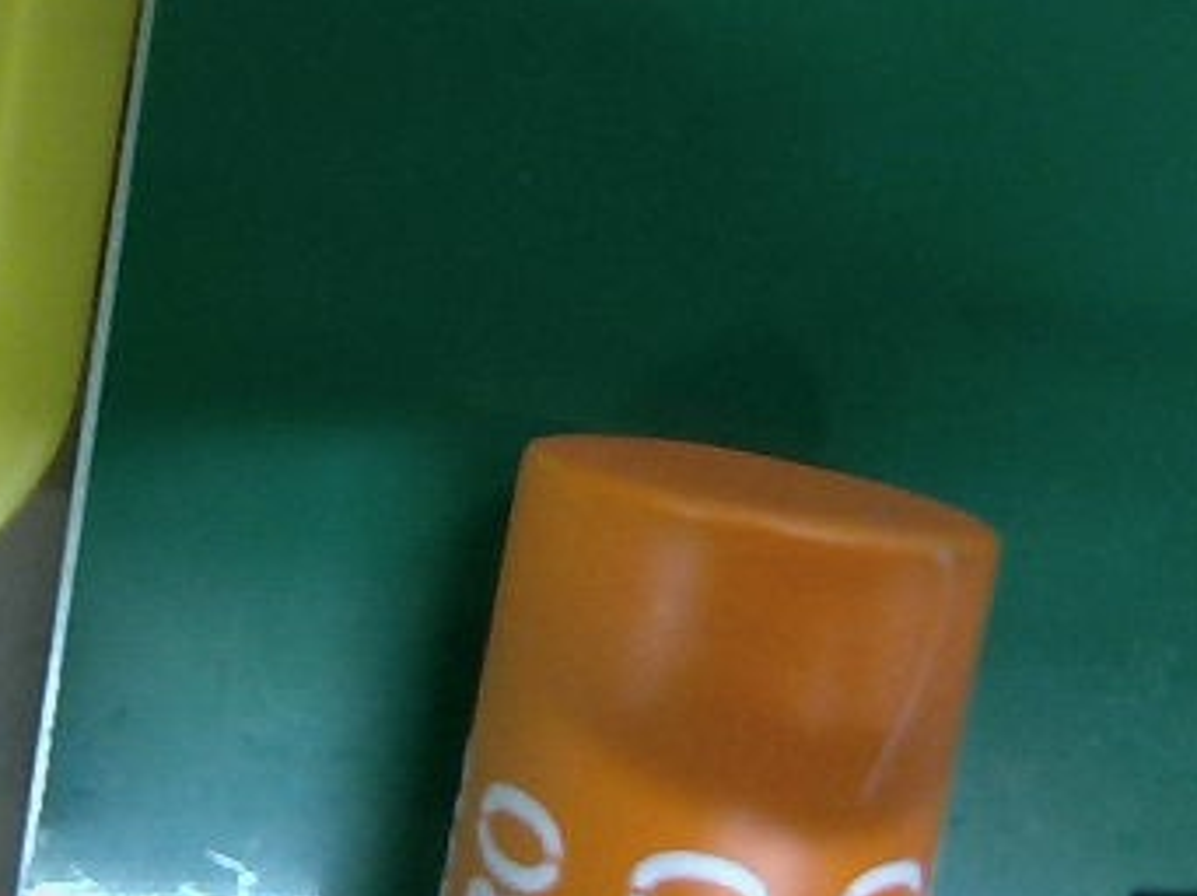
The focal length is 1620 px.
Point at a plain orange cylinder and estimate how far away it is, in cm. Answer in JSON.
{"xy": [736, 635], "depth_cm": 13.1}
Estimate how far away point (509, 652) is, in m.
0.143
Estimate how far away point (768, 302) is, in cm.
16.9
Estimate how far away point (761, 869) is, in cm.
13.1
